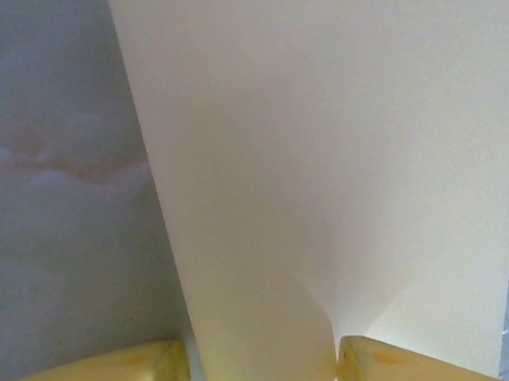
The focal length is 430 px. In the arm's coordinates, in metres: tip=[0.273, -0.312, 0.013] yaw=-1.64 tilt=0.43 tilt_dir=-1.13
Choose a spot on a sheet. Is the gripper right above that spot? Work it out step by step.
Sheet: at (339, 154)
Going straight down, the gripper lands at: (256, 330)
Offset right in the image ~ 0.018 m
Offset up in the image ~ 0.038 m
Image right, in the arm's axes = (cos(yaw), sin(yaw)) = (cos(-1.64), sin(-1.64)) = (-0.069, -0.998)
Image up, in the arm's axes = (-sin(yaw), cos(yaw)) = (0.998, -0.069)
Move = offset right * image right + offset up * image up = 0.018 * (-0.069, -0.998) + 0.038 * (0.998, -0.069) = (0.037, -0.021) m
Goal = tip + move = (0.273, -0.312) + (0.037, -0.021) = (0.310, -0.333) m
Distance to move = sqrt(0.037**2 + (-0.021)**2) = 0.043 m
Lined up (within 0.02 m)? 0.043 >= 0.02, so no
